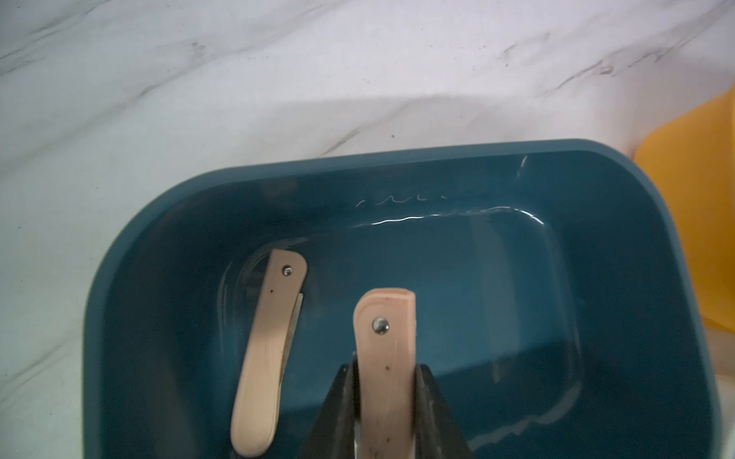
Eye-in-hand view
The estimated distance from the spot at pixel 587,221 to the blue box at 397,159 is 13.0 cm.
From the camera's viewpoint, the farther of the spot at pixel 332,274 and the blue box at 397,159 is the spot at pixel 332,274.
Along the camera's viewing axis, the spot at pixel 476,372 is 16.3 cm out.
